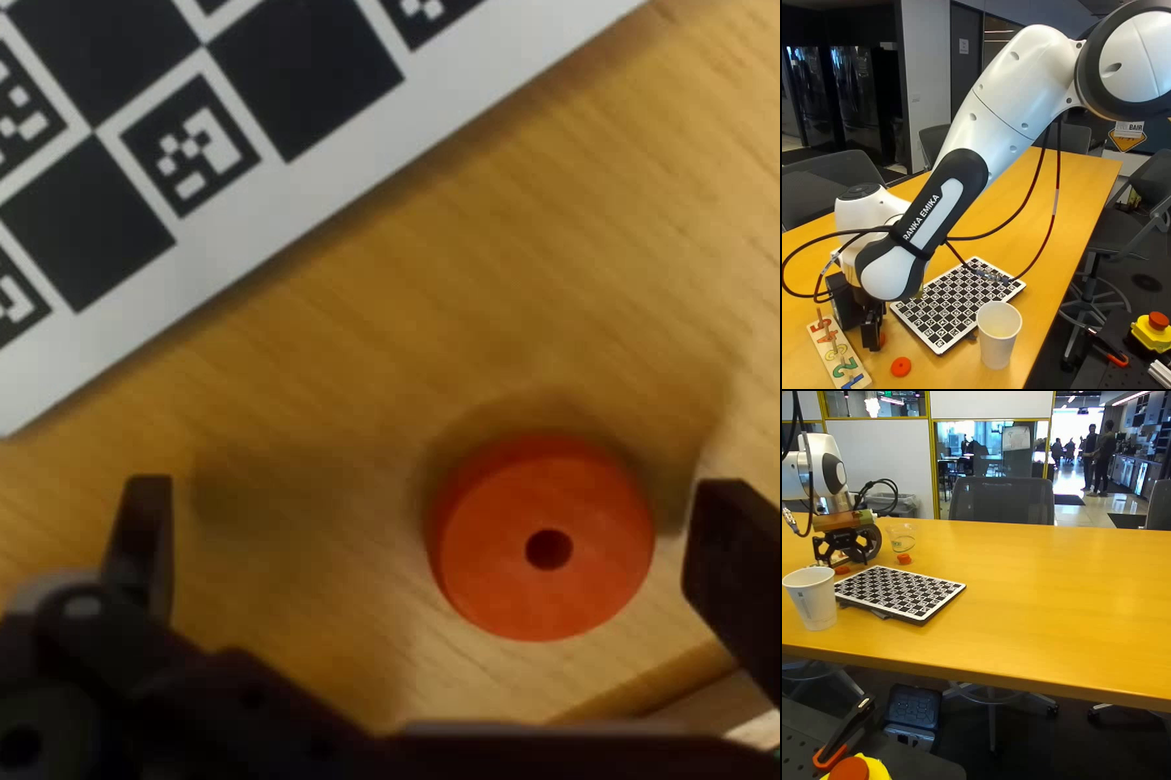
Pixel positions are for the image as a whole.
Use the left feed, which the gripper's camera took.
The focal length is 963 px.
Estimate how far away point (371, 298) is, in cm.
15.7
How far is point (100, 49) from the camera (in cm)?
13.4
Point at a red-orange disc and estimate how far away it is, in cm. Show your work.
Location: (545, 585)
Endpoints: (425, 545), (655, 530)
Apparent size = √((655 - 425)² + (545 - 530)²) = 230 px
True size ≈ 3.8 cm
Depth = focal length · true size / apparent size = 963 · 3.8 / 230 = 15.9 cm
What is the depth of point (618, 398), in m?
0.161
